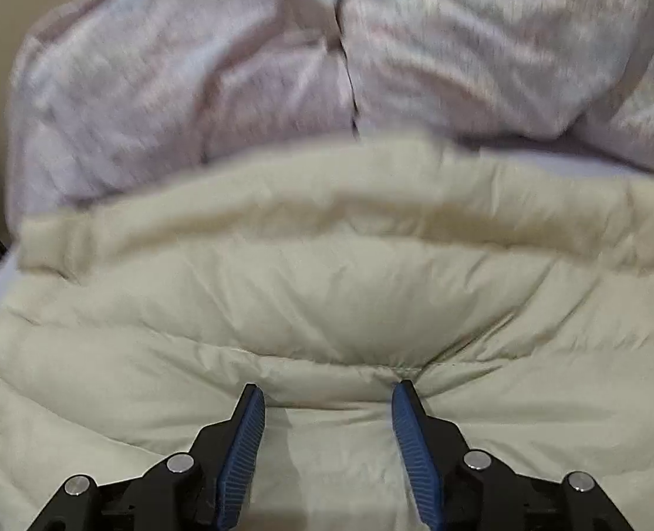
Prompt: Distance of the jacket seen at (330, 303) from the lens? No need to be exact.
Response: Looks like 123 mm.

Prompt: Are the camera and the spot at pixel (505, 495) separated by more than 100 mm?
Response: no

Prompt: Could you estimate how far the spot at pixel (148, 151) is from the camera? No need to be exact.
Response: It's 338 mm away.

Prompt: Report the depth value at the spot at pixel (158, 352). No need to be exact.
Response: About 132 mm.

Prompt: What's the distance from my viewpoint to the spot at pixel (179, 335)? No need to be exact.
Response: Around 136 mm.

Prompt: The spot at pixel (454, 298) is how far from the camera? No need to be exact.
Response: Around 118 mm.

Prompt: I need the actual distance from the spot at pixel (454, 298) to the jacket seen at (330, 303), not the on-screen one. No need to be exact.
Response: The distance is about 43 mm.

